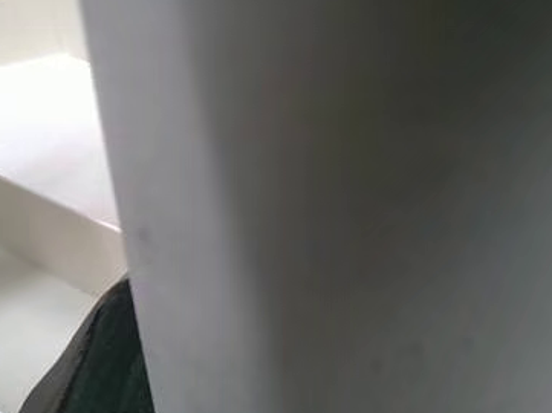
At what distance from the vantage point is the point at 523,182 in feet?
0.16

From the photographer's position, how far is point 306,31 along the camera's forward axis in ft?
0.14

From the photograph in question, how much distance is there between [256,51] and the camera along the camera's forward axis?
0.150ft

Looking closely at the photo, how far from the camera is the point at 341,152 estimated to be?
0.05 metres

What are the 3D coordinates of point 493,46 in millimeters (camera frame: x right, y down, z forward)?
(15, -11, 43)

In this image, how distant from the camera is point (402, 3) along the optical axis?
0.04m

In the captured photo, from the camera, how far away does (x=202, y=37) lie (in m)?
0.05

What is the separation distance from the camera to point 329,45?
44mm

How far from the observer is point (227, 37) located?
0.150 feet

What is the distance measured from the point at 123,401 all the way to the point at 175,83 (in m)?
0.03

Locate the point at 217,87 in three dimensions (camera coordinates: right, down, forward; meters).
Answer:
(-0.005, -0.009, 0.048)

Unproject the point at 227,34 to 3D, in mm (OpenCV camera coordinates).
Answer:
(-4, -13, 46)

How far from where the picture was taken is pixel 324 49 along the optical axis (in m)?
0.04

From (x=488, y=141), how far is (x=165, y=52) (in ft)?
0.08
